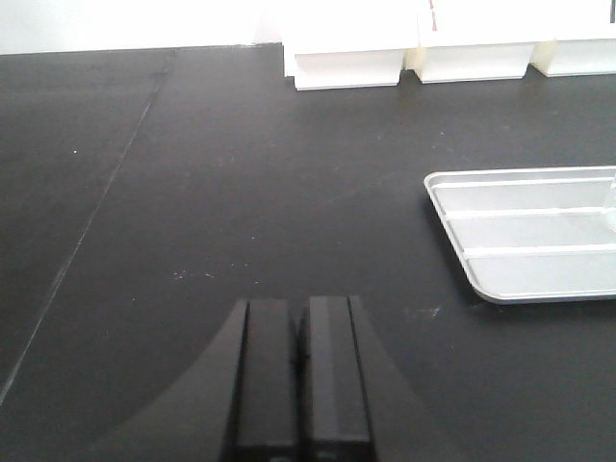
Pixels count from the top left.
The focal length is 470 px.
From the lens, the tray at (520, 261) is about 0.323 m away.
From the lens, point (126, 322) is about 0.290 m away.
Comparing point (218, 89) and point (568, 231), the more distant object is point (218, 89).
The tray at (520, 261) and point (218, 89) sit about 0.417 m from each other.
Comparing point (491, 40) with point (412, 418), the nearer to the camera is point (412, 418).
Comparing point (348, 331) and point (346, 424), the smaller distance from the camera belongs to point (346, 424).
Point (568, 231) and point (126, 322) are 0.309 m apart.
